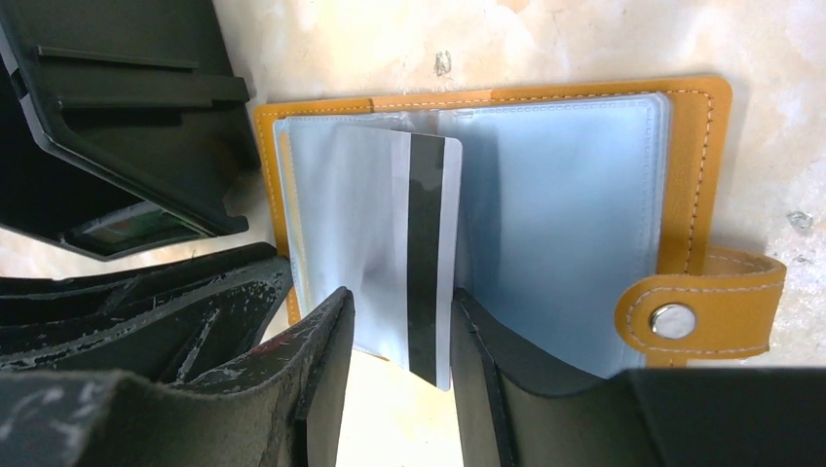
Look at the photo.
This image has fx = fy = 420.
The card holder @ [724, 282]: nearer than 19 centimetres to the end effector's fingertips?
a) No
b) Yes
b
